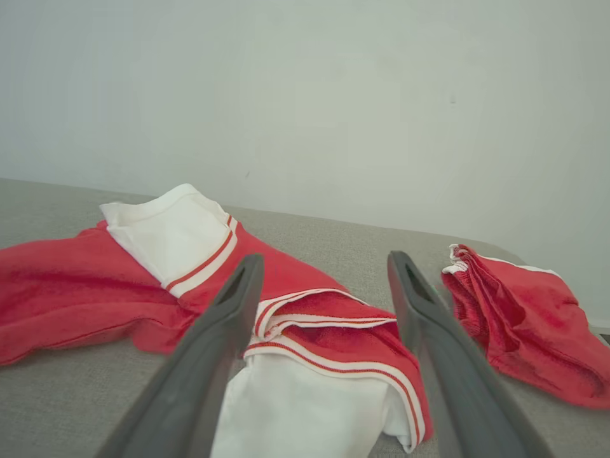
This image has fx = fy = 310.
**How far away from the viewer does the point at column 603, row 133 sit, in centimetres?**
Somewhere near 57.7 centimetres.

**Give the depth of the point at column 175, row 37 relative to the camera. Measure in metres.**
Its depth is about 0.585 metres.

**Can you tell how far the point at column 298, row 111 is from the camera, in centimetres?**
About 61.4 centimetres from the camera.

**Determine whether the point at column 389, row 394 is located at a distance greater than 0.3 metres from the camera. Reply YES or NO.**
NO.

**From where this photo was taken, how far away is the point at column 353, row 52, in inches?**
Depth: 22.3 inches.

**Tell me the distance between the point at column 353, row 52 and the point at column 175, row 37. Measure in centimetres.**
Roughly 31.4 centimetres.

